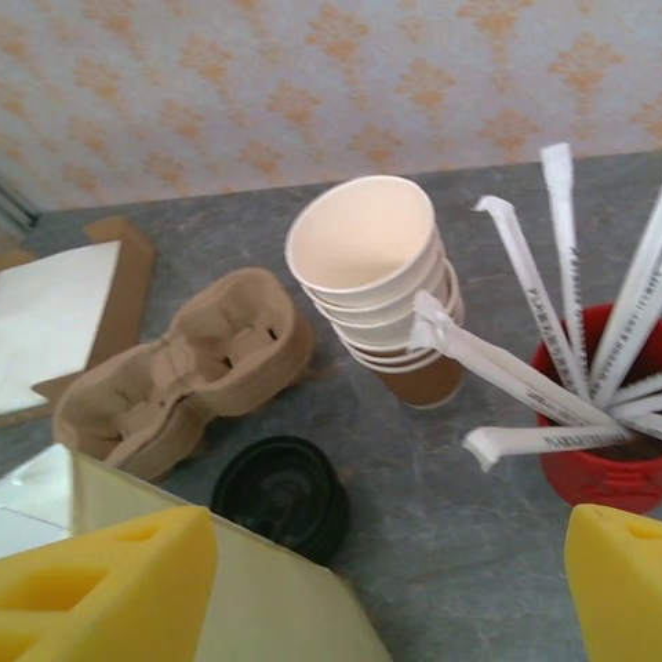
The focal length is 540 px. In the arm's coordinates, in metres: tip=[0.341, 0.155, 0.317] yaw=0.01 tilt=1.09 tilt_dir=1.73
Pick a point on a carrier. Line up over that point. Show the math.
Carrier: at (184, 373)
Spot straight below the gripper: (528, 655)
Error right in the picture ≈ -0.229 m
Error up in the picture ≈ 0.189 m
Picture right, in the arm's axes = (cos(yaw), sin(yaw)) = (cos(0.01), sin(0.01)) = (1.000, 0.010)
Picture up, in the arm's axes = (-sin(yaw), cos(yaw)) = (-0.010, 1.000)
Move = error right × picture right + error up × picture up = -0.229 × (1.000, 0.010) + 0.189 × (-0.010, 1.000) = (-0.231, 0.187) m
Goal = tip + move = (0.341, 0.155) + (-0.231, 0.187) = (0.110, 0.342) m
Length of the move = √((-0.231)² + 0.187²) = 0.297 m
Lined up already (within 0.02 m)? 0.297 ≥ 0.02, so no
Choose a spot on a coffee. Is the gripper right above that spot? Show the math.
Coffee: at (283, 497)
Spot straight below the gripper: (528, 655)
Error right in the picture ≈ -0.154 m
Error up in the picture ≈ 0.099 m
Picture right, in the arm's axes = (cos(yaw), sin(yaw)) = (cos(0.01), sin(0.01)) = (1.000, 0.010)
Picture up, in the arm's axes = (-sin(yaw), cos(yaw)) = (-0.010, 1.000)
Move = error right × picture right + error up × picture up = -0.154 × (1.000, 0.010) + 0.099 × (-0.010, 1.000) = (-0.155, 0.097) m
Goal = tip + move = (0.341, 0.155) + (-0.155, 0.097) = (0.186, 0.252) m
Length of the move = √((-0.155)² + 0.097²) = 0.183 m
Lined up (within 0.02 m)? 0.183 ≥ 0.02, so no
